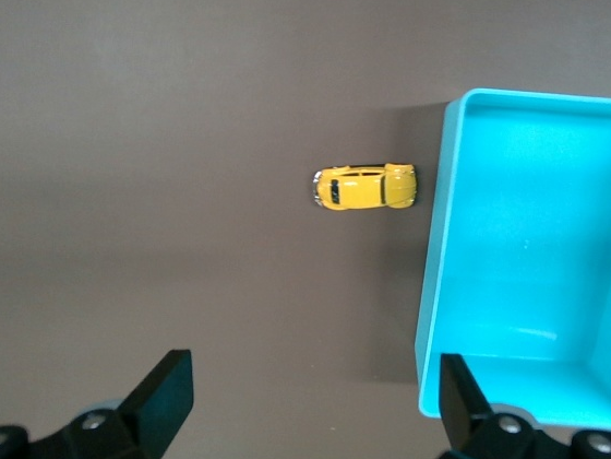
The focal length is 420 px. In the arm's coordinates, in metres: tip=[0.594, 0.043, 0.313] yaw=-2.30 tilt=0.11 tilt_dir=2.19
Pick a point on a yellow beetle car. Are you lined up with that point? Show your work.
Yellow beetle car: at (372, 185)
Going straight down, the gripper lands at: (340, 203)
Error right in the picture ≈ 0.034 m
Error up in the picture ≈ 0.019 m
Picture right, in the arm's axes = (cos(yaw), sin(yaw)) = (cos(-2.30), sin(-2.30)) = (-0.666, -0.746)
Picture up, in the arm's axes = (-sin(yaw), cos(yaw)) = (0.746, -0.666)
Move = error right × picture right + error up × picture up = 0.034 × (-0.666, -0.746) + 0.019 × (0.746, -0.666) = (-0.008, -0.038) m
New position = tip + move = (0.594, 0.043) + (-0.008, -0.038) = (0.586, 0.005) m
Length of the move = √((-0.008)² + (-0.038)²) = 0.039 m
Lined up (within 0.02 m)? 0.039 ≥ 0.02, so no
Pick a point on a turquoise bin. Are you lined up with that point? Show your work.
Turquoise bin: at (559, 269)
Going straight down, the gripper lands at: (340, 203)
Error right in the picture ≈ 0.254 m
Error up in the picture ≈ -0.088 m
Picture right, in the arm's axes = (cos(yaw), sin(yaw)) = (cos(-2.30), sin(-2.30)) = (-0.666, -0.746)
Picture up, in the arm's axes = (-sin(yaw), cos(yaw)) = (0.746, -0.666)
Move = error right × picture right + error up × picture up = 0.254 × (-0.666, -0.746) + (-0.088) × (0.746, -0.666) = (-0.235, -0.131) m
New position = tip + move = (0.594, 0.043) + (-0.235, -0.131) = (0.359, -0.088) m
Length of the move = √((-0.235)² + (-0.131)²) = 0.269 m
Lined up (within 0.02 m)? 0.269 ≥ 0.02, so no
